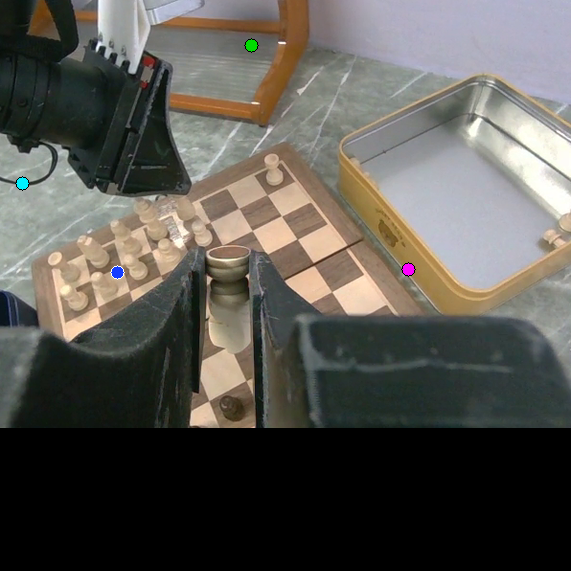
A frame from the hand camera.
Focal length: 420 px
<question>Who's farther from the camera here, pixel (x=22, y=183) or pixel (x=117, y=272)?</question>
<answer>pixel (x=22, y=183)</answer>
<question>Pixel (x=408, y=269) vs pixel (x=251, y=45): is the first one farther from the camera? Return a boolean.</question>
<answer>false</answer>
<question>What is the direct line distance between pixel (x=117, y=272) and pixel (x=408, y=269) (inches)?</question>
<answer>10.3</answer>
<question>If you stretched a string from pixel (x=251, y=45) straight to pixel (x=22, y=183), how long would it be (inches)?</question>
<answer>14.0</answer>
